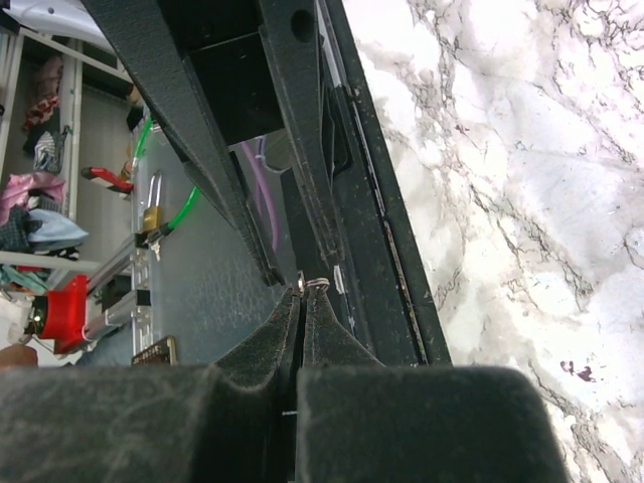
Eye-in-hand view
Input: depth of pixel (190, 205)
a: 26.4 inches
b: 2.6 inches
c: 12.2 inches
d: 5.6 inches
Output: a
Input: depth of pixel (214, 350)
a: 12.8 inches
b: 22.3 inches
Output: b
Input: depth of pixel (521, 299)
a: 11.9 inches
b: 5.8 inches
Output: a
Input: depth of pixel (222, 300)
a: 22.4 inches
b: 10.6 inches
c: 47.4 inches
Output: a
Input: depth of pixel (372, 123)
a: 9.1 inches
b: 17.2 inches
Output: b
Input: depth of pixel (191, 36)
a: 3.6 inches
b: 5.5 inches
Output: b
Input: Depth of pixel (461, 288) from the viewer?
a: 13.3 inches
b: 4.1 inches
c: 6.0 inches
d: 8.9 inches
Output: a
